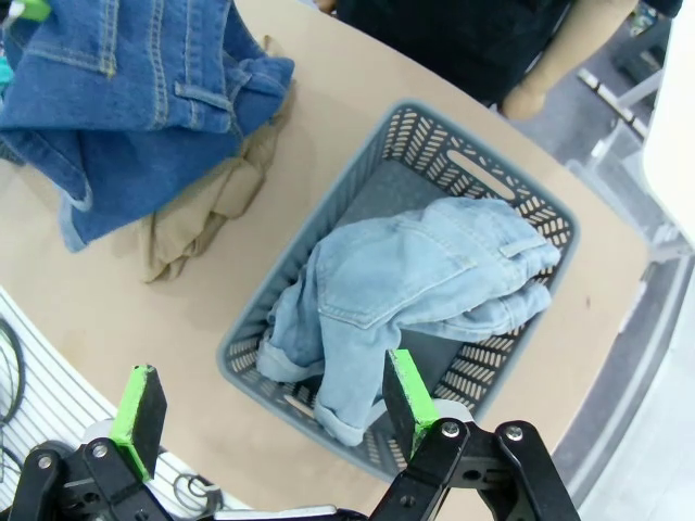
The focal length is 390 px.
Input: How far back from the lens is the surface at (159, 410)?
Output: 122 millimeters
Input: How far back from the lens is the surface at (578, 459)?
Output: 1304 millimeters
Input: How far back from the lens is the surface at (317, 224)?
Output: 353 millimeters
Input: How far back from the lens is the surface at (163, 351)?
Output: 426 millimeters
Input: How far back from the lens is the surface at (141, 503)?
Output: 69 millimeters
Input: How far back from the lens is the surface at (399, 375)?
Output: 122 millimeters
